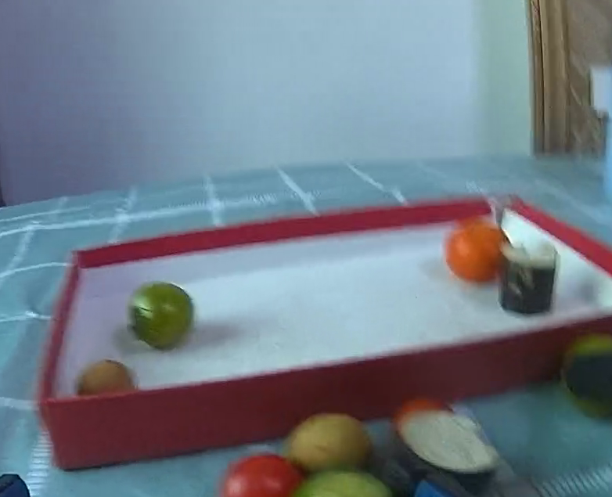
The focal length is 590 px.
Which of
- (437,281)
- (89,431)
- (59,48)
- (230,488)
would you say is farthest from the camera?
(59,48)

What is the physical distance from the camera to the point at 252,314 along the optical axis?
1.109 feet

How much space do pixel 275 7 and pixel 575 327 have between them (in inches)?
42.90

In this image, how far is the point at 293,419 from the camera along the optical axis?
0.736 ft

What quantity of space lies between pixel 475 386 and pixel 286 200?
375mm

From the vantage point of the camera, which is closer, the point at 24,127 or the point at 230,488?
the point at 230,488

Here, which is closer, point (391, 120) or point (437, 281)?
point (437, 281)

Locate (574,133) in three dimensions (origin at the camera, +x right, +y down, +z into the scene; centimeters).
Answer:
(55.2, -24.9, 109.3)

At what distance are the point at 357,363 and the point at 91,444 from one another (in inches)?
4.27

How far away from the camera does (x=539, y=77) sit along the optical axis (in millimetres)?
1064

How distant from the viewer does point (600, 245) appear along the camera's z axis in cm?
34.5

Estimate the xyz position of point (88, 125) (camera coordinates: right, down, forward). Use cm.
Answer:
(-49.2, -29.8, 127.2)

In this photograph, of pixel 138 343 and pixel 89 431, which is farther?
pixel 138 343

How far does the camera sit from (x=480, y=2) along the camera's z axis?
3.722 ft

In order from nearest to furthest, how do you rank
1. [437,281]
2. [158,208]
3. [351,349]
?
[351,349] → [437,281] → [158,208]

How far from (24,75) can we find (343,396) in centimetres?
130.2

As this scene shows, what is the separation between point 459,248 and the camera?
1.203ft

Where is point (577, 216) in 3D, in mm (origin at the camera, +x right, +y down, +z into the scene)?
(266, -39, 528)

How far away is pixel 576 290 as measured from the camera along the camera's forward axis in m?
0.356

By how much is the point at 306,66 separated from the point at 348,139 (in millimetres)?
182

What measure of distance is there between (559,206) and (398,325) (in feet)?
1.086

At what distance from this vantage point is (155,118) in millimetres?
1262

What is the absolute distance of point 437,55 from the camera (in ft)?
3.872
